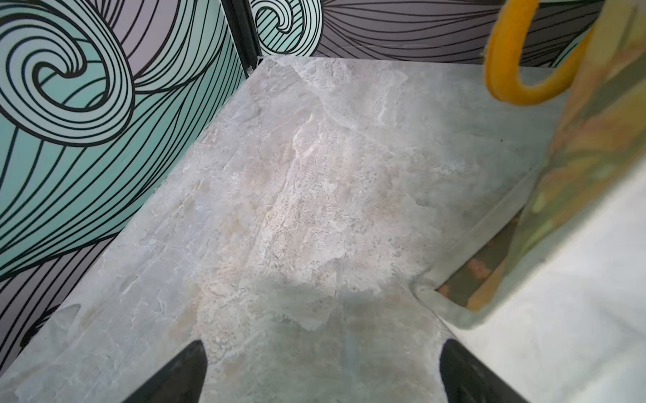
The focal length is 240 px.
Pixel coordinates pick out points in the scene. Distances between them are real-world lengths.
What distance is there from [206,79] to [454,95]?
1.114ft

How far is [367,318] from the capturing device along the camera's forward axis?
15.3cm

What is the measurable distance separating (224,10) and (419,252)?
427 millimetres

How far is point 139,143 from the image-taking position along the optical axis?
0.926 feet

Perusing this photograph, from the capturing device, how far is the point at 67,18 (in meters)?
0.211

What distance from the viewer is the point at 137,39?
26.7 centimetres

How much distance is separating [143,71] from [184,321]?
0.266 meters

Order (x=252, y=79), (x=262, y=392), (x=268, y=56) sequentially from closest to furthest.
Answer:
(x=262, y=392), (x=252, y=79), (x=268, y=56)

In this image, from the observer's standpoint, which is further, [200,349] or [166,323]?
[166,323]

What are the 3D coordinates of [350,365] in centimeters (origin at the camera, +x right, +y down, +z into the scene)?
(1.6, 9.1, 13.9)

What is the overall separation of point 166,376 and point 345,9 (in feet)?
1.408

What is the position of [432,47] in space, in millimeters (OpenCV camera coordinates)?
(158, -208, 356)

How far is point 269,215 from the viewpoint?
21.1 centimetres

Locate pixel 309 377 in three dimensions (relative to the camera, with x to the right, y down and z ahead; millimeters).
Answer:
(-8, 97, 137)

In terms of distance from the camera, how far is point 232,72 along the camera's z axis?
410mm

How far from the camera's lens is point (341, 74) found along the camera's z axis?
0.339 m

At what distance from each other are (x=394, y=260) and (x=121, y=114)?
0.309 meters

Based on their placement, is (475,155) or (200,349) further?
(475,155)

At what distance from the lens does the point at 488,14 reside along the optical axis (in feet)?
1.033

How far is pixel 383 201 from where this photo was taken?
0.208 meters

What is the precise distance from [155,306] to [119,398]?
51mm

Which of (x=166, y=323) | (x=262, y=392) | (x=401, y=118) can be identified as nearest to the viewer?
(x=262, y=392)

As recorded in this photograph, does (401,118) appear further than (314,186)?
Yes
